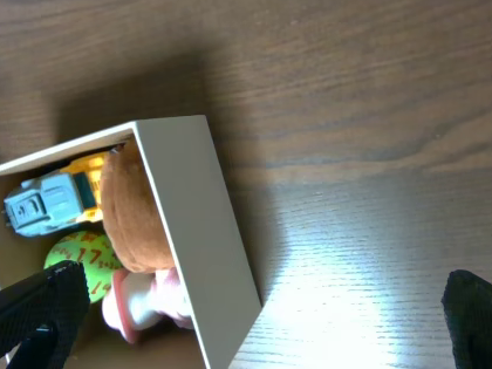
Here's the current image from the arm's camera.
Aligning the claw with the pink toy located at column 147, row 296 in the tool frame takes 101 millimeters to the left and 176 millimeters down.
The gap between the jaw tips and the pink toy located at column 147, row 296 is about 269 millimeters.
